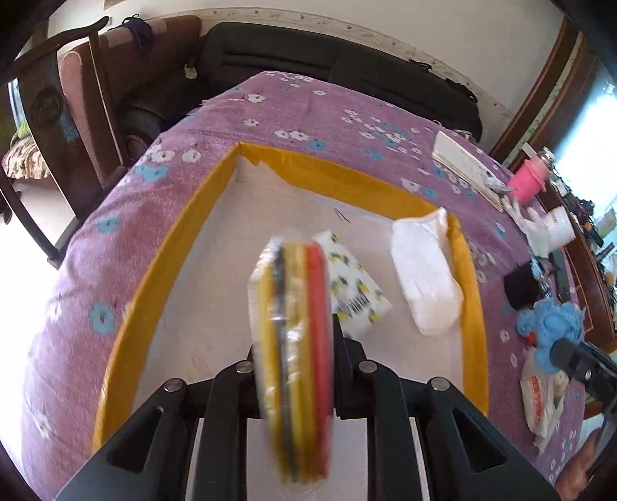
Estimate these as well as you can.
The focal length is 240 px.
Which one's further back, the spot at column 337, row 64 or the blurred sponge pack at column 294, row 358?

the spot at column 337, row 64

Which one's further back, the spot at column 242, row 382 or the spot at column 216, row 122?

the spot at column 216, row 122

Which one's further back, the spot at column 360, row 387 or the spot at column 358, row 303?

the spot at column 358, row 303

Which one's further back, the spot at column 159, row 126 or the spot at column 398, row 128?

the spot at column 159, row 126

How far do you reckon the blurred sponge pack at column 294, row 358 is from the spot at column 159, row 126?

116.2 cm

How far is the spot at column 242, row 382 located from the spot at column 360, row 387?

4.2 cm

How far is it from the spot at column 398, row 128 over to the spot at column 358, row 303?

42.4 cm

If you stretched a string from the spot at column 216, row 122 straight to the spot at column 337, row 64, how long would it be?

118.3 cm

